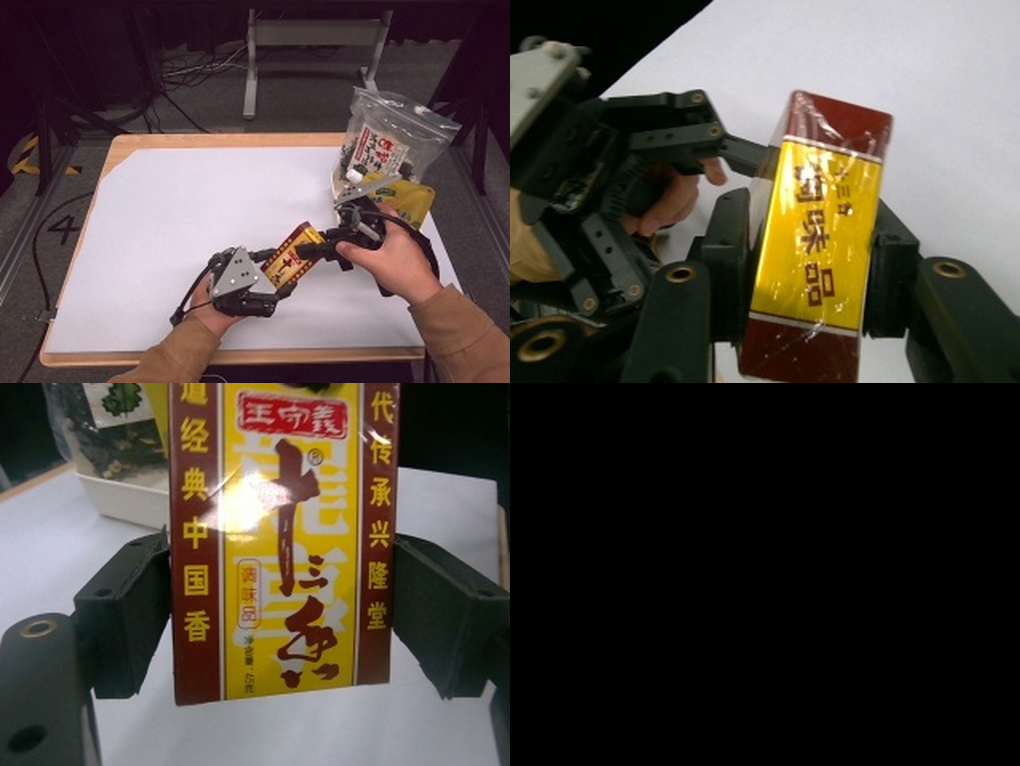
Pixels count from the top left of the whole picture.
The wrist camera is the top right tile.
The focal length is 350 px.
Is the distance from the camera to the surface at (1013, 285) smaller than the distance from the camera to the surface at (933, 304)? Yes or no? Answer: No
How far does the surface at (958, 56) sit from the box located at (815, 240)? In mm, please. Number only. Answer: 299
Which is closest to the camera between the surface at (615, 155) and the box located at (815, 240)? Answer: box located at (815, 240)
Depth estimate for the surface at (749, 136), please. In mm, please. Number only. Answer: 347
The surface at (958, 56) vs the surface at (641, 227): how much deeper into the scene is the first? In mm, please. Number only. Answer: 78
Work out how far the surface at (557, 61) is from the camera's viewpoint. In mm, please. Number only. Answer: 129
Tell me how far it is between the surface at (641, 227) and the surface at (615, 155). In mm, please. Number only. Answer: 60
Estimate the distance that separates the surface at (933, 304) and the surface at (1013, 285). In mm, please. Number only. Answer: 194
